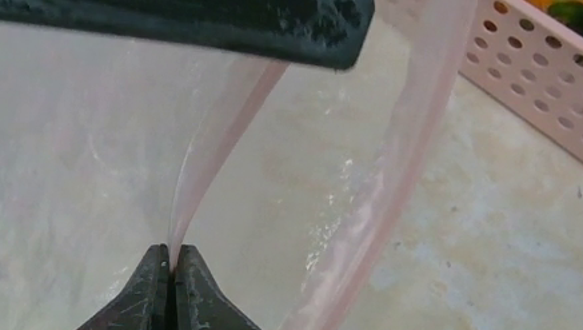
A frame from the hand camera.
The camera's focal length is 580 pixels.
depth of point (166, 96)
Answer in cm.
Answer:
around 35.3 cm
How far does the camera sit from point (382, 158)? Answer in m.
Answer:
around 0.347 m
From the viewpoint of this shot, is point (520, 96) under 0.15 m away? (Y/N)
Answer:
N
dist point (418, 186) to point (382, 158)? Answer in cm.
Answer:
around 2.5 cm
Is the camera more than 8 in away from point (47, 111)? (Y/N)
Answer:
Y
